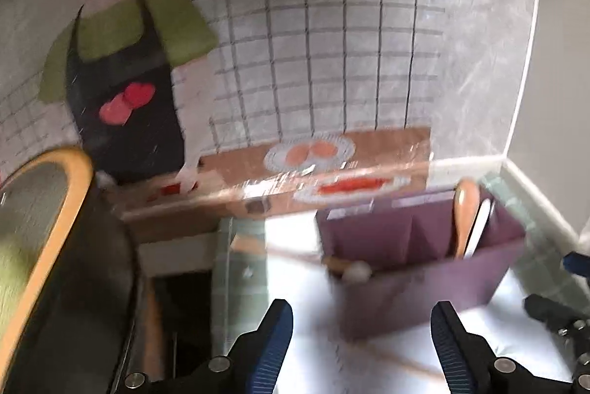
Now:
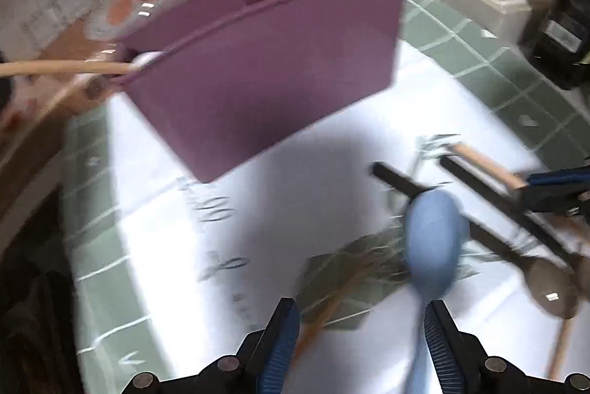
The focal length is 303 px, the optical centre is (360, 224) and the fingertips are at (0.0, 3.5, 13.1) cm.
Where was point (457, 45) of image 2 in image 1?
[540, 270]
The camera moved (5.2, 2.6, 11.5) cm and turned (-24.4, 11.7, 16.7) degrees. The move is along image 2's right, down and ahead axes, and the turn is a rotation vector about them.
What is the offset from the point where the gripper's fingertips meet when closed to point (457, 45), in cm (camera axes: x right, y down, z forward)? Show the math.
Same point in image 1: (540, 270)
Lens distortion: too large to triangulate
Depth: about 25.0 cm
Right of the camera: about 9.6 cm
Down from the camera: about -17.7 cm
Offset = (right, down, depth) - fingertips = (9.6, -17.7, 25.0) - (0.0, 3.5, 13.1) = (9.6, -21.2, 11.9) cm
Between the fingers? no
